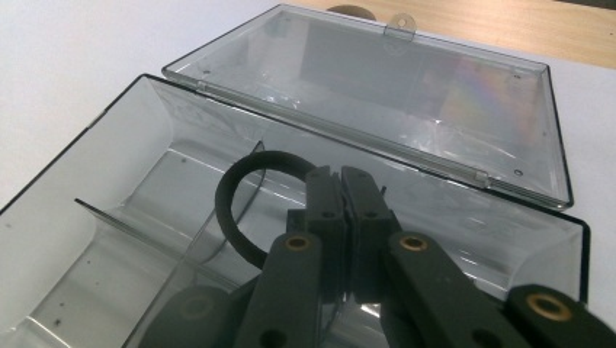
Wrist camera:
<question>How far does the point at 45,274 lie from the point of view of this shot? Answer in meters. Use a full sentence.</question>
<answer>The scene depth at the point at 45,274 is 0.137 m.</answer>
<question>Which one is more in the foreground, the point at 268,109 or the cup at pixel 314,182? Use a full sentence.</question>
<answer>I'd need a view that shows the cup, and this one doesn't.</answer>
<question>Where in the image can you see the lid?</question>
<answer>406,87</answer>
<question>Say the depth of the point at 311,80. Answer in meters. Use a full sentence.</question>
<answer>The depth of the point at 311,80 is 0.195 m.</answer>
